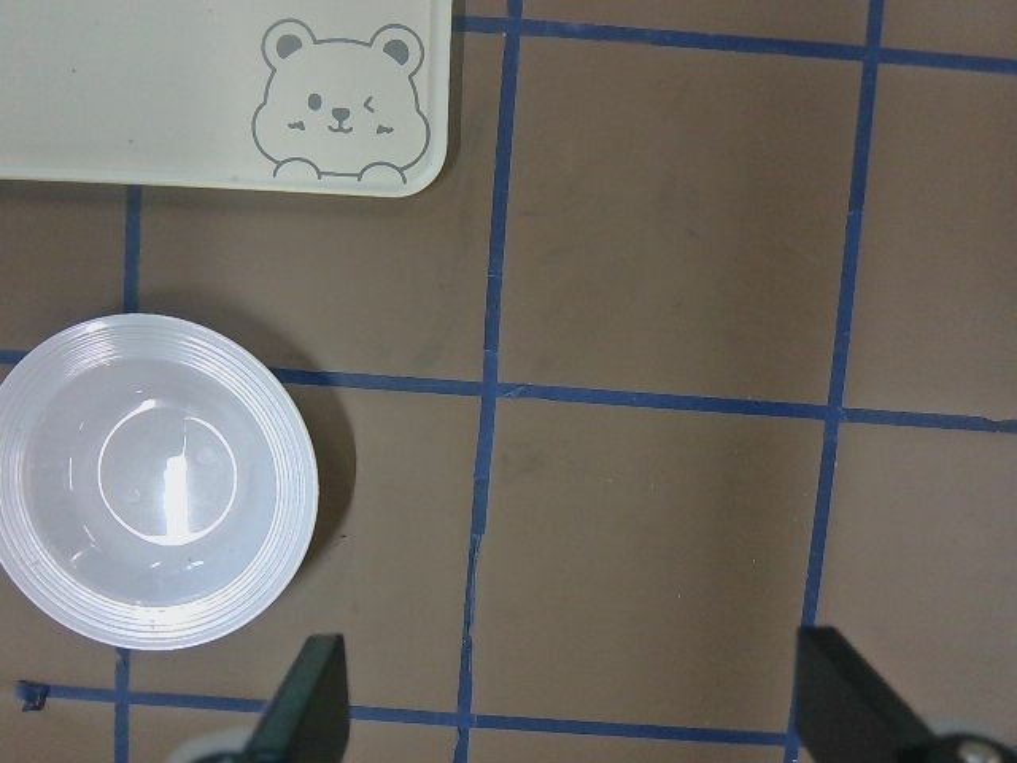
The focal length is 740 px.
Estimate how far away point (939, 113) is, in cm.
48.9
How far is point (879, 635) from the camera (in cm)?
52.8
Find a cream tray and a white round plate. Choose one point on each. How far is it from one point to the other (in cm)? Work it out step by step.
Cream tray: pixel (161, 96), depth ~ 48.4 cm
White round plate: pixel (151, 482), depth ~ 50.7 cm
Offset in the image plane ~ 25.7 cm
Depth offset = 50.7 - 48.4 = 2.3 cm
Distance = sqrt(offset in the image plane**2 + depth offset**2) = sqrt(25.7**2 + 2.3**2) = 25.8 cm
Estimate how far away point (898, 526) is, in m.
0.519
